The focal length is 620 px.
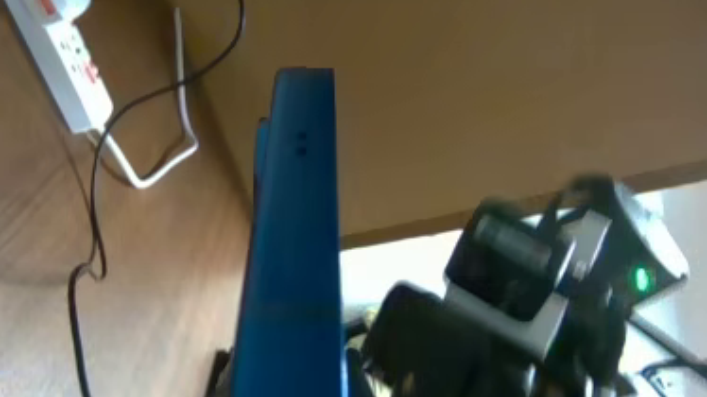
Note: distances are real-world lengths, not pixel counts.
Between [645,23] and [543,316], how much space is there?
734 millimetres

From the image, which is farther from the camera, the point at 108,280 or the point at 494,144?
the point at 494,144

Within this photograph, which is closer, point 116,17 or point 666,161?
point 116,17

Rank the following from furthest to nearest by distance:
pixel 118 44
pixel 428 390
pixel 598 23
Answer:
pixel 598 23 > pixel 118 44 > pixel 428 390

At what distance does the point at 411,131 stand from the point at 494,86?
0.464 ft

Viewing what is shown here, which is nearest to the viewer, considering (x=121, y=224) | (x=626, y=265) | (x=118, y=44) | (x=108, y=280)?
(x=626, y=265)

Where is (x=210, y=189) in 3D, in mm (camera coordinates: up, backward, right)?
(13, -877, -207)

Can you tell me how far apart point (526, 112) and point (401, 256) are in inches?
13.37

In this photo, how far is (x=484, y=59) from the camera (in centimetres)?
90.2

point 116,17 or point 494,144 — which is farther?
point 494,144

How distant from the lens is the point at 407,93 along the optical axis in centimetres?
93.6

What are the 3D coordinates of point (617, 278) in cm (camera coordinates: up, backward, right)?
(-4.1, -32.5, 13.4)

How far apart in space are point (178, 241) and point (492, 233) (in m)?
0.547

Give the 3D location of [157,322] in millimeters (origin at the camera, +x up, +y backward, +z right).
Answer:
(-130, -637, -206)

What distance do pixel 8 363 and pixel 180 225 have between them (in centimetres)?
34.8

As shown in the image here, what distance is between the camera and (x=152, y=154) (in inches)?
28.45

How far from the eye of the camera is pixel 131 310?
59.2 centimetres

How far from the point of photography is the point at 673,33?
0.870 m

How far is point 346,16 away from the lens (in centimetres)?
88.3

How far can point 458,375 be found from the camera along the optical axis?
27.2 cm

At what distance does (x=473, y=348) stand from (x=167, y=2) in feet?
2.561

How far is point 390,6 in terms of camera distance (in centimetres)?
87.3

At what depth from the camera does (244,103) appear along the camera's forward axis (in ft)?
3.152
